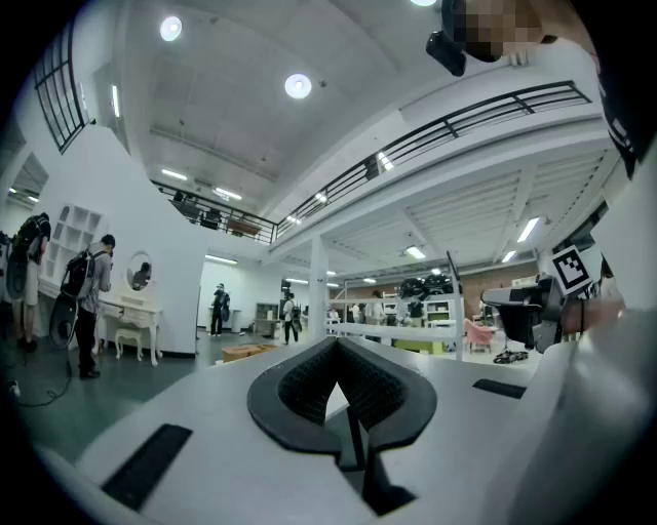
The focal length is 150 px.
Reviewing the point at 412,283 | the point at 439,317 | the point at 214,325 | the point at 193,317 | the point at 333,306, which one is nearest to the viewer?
the point at 412,283

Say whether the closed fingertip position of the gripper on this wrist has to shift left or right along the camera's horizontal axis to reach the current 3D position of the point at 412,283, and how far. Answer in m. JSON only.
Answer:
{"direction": "right", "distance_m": 0.919}

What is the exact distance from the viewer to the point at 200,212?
3684 mm

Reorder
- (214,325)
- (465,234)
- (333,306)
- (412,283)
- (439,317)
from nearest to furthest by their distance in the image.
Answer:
(412,283)
(465,234)
(214,325)
(439,317)
(333,306)

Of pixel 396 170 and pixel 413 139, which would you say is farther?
pixel 413 139

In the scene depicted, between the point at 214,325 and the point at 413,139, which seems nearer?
the point at 413,139

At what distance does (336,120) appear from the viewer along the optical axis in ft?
11.85

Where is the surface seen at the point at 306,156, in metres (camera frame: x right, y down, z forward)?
(-0.885, -3.486, 4.502)

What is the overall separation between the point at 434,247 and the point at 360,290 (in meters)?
4.07

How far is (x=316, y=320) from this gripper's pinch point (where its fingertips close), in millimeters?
2552

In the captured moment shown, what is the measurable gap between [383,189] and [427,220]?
1.26 metres

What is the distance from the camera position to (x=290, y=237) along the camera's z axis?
3737 millimetres

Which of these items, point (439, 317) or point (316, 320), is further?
point (439, 317)

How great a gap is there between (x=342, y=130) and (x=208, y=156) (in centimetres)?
520.6

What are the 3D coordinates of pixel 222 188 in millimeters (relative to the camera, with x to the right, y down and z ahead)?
(-5264, -3515, 6049)

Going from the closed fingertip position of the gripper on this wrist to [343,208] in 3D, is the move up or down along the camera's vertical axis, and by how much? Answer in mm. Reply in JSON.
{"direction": "up", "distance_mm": 967}

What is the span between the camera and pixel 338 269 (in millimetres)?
5873

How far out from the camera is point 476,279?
5183 mm

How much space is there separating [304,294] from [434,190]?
5863 mm

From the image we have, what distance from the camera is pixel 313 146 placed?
14.024 feet

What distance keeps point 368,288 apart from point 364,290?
7.26 inches

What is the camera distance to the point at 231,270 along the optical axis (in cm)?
473.4

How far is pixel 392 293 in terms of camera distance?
6.31 metres

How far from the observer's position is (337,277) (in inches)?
104.41

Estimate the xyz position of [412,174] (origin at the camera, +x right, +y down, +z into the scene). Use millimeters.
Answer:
(1024, -1138, 1743)

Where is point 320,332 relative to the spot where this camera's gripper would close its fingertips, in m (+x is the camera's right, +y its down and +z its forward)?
(-0.217, 1.129, 2.345)

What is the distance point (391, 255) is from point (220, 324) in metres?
5.45
